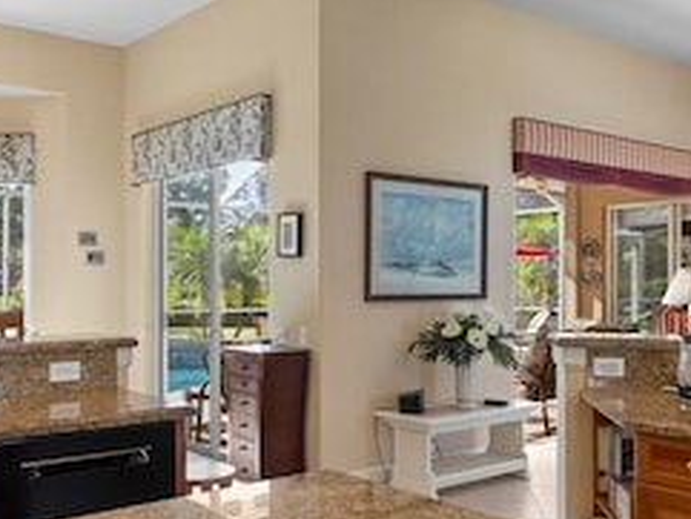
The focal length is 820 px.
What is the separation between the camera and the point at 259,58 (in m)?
5.15

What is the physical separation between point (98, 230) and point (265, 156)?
6.63ft

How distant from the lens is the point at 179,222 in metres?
6.27

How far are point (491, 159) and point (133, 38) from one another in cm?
288

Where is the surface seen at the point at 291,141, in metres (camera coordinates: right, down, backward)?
(-0.32, -0.68, -4.86)

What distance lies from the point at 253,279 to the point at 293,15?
73.2 inches

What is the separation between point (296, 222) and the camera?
480cm

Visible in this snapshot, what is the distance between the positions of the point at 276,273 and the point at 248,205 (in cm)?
91

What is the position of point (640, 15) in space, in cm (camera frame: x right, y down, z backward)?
(206, -170, -581)

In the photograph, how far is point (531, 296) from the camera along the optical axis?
31.9 feet

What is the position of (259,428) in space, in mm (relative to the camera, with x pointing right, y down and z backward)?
(-479, 946, -4556)

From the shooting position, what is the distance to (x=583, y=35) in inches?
246

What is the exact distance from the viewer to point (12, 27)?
599cm

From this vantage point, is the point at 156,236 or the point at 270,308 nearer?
the point at 270,308

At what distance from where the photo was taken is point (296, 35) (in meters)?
4.84

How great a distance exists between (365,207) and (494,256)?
120 cm

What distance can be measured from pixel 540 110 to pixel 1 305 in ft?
14.6

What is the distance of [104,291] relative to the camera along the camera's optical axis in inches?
251

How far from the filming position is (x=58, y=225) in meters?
6.33
